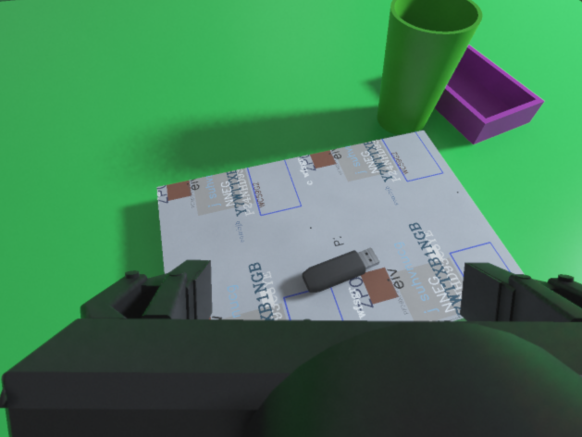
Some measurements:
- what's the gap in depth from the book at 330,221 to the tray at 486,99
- 9.7 cm
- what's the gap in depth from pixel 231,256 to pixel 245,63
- 15.6 cm
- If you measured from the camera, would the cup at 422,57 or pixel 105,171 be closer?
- the cup at 422,57
